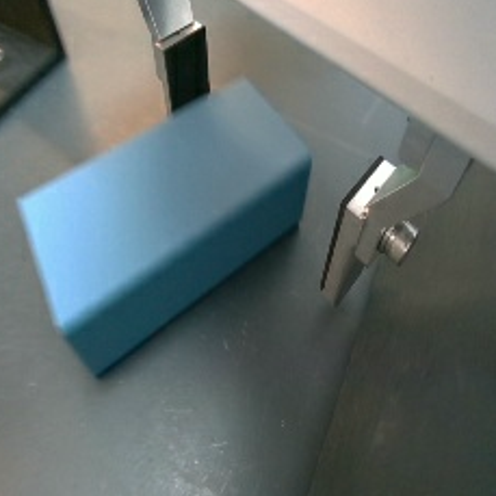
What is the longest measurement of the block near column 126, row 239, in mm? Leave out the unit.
100
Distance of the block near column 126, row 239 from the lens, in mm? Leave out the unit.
114
